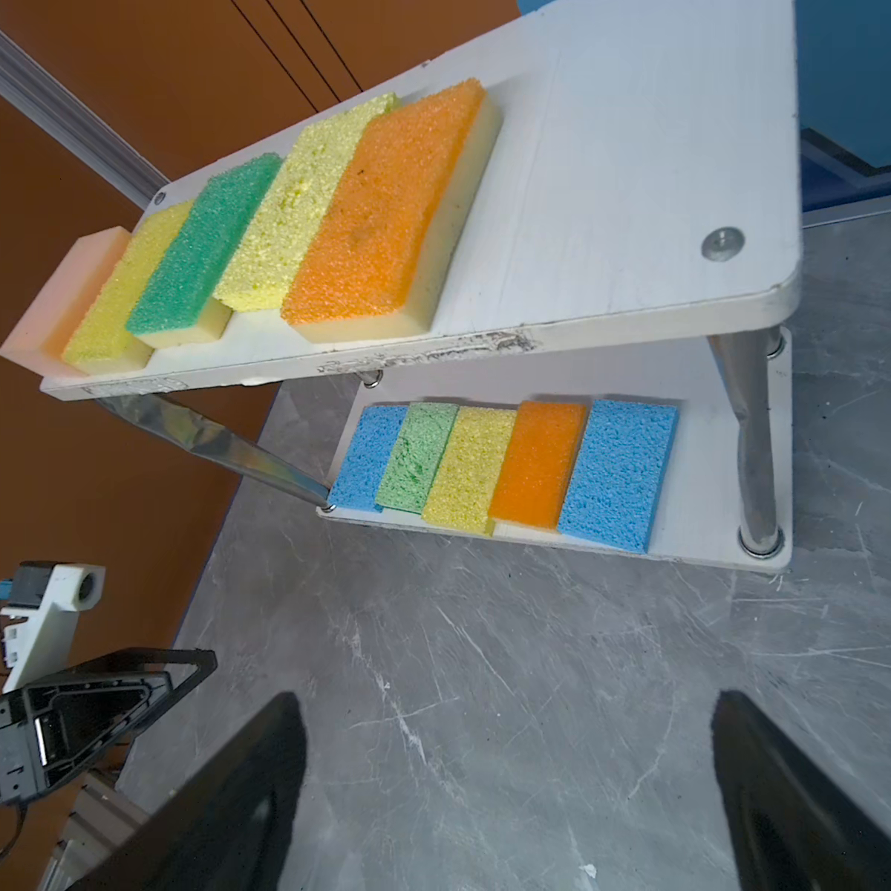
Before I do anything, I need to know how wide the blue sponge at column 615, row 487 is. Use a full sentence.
The estimated width of the blue sponge at column 615, row 487 is 0.075 m.
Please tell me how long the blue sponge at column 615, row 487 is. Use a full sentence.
Along its longest axis, the blue sponge at column 615, row 487 measures 0.119 m.
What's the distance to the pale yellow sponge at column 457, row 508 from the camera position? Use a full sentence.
The image puts the pale yellow sponge at column 457, row 508 at a depth of 0.486 m.
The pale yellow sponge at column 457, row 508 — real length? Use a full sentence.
In the real world, the longest dimension of the pale yellow sponge at column 457, row 508 is about 0.121 m.
